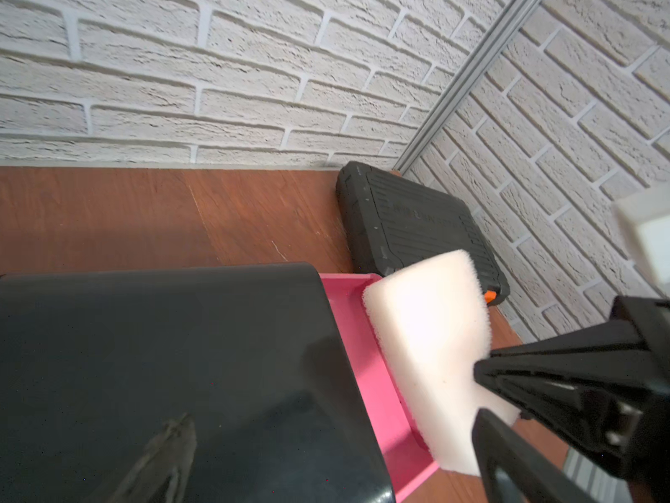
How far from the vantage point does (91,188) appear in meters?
0.376

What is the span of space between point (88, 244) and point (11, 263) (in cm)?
6.3

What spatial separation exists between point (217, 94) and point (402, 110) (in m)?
0.428

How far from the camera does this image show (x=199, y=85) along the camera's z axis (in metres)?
0.416

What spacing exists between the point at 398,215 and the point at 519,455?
1.616ft

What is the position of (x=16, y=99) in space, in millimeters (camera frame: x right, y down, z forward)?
(-364, -163, 329)

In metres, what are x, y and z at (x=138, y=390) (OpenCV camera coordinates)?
(-0.093, 0.062, 0.133)

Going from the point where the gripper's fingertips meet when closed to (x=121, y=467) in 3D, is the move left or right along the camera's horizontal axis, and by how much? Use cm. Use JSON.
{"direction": "left", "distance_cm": 9.1}

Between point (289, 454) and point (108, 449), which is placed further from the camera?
point (289, 454)

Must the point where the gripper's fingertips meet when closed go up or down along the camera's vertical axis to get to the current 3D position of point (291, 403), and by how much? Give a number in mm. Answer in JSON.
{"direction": "down", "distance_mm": 30}

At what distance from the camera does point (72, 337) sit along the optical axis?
0.133m

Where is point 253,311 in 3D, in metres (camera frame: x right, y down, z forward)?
(-0.053, 0.036, 0.182)

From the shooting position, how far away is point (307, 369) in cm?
17.7

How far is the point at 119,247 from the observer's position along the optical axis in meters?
0.351

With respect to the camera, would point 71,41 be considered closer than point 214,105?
Yes

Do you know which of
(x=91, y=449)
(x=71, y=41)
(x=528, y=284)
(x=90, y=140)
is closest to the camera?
(x=91, y=449)

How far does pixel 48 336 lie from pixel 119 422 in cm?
5.0

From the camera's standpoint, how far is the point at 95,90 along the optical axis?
1.178 feet

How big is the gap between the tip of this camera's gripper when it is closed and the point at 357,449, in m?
0.092

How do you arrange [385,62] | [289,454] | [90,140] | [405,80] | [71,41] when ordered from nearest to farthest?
[289,454]
[71,41]
[90,140]
[385,62]
[405,80]

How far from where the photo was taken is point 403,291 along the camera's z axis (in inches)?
6.89

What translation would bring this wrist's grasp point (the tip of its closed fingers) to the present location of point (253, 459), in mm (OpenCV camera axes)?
(-41, 44, 45)

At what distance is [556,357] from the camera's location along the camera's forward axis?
16.2cm

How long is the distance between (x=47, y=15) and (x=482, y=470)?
49.0 centimetres

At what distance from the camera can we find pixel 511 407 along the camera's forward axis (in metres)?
0.175

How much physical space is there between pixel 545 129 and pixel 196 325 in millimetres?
740

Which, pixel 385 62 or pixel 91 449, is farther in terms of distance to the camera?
pixel 385 62
